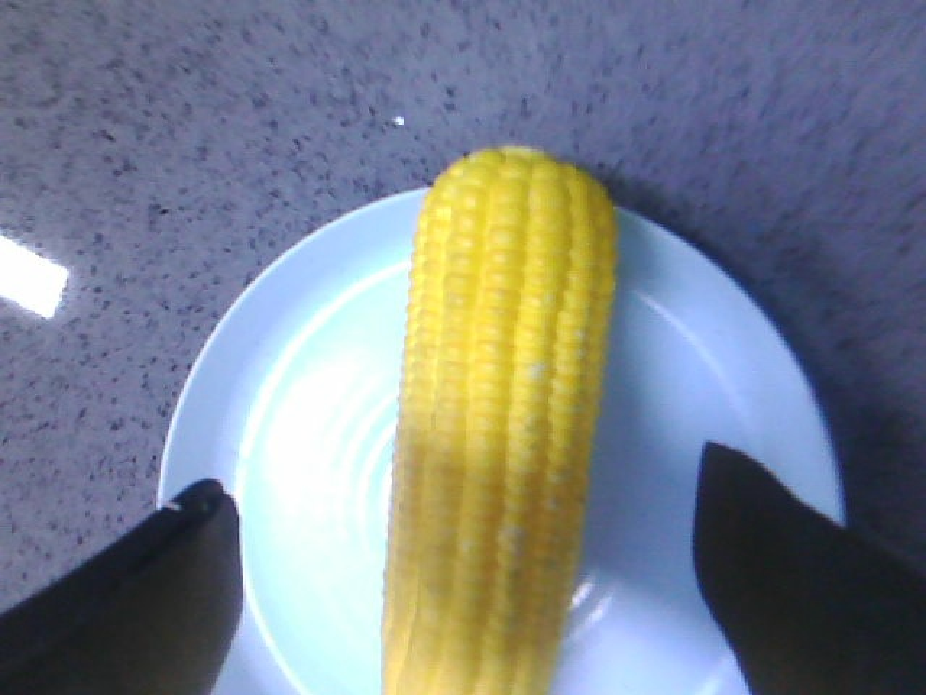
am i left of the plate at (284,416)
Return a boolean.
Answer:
false
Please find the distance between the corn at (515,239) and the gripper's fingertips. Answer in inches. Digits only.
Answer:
2.4
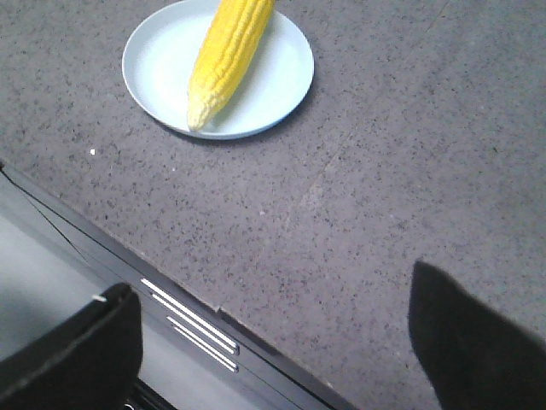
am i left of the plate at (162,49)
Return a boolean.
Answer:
false
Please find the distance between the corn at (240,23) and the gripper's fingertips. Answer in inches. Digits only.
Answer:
13.0
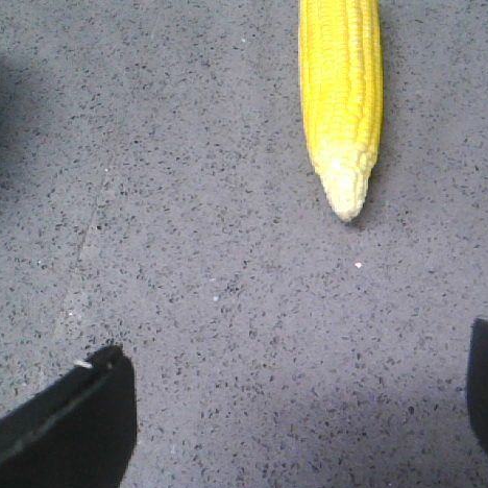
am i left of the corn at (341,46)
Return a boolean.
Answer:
true
